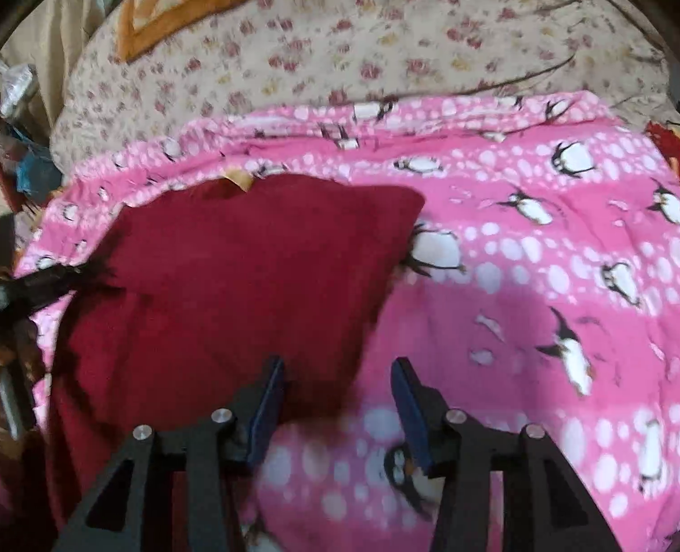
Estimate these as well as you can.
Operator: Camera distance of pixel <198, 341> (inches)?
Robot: ~7 in.
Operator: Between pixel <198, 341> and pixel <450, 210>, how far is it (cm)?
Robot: ~21 cm.
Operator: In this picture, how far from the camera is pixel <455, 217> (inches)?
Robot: ~8 in.
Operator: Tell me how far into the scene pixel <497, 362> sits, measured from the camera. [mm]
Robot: ~123 mm.
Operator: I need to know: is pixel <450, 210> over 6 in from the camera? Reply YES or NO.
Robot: YES.
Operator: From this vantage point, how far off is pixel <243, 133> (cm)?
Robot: ~33 cm.
